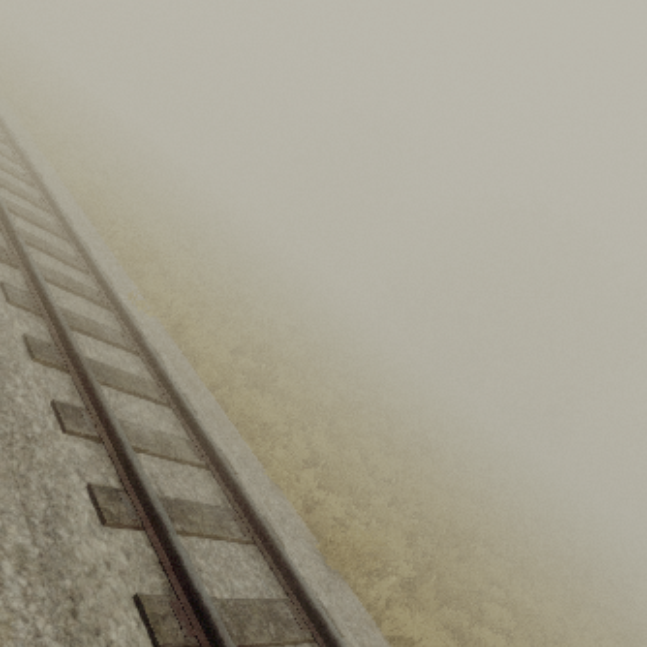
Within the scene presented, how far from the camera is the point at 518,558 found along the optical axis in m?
16.4

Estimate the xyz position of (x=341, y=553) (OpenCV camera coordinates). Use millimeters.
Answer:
(187, 2814, 7603)

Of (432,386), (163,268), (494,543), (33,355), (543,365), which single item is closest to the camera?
(33,355)

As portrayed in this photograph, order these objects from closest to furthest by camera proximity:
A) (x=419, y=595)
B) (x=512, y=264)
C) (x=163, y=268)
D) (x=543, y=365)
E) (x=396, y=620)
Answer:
1. (x=396, y=620)
2. (x=419, y=595)
3. (x=163, y=268)
4. (x=512, y=264)
5. (x=543, y=365)

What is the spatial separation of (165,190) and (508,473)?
21.1 metres

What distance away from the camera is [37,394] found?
217 inches

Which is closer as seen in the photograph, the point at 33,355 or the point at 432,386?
the point at 33,355

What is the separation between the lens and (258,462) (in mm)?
8831

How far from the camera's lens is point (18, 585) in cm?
375

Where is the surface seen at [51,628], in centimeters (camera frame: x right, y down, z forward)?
(-173, 194, 368)

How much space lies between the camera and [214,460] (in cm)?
687

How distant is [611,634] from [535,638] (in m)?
5.96

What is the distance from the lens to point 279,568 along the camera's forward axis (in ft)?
19.6

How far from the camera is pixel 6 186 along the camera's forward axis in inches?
394

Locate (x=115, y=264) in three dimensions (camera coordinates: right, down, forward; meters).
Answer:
(-4.15, -1.17, 11.83)

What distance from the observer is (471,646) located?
9.23 m

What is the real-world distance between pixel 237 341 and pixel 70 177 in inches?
261

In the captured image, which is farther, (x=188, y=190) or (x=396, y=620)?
(x=188, y=190)

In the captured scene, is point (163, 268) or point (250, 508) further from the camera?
point (163, 268)
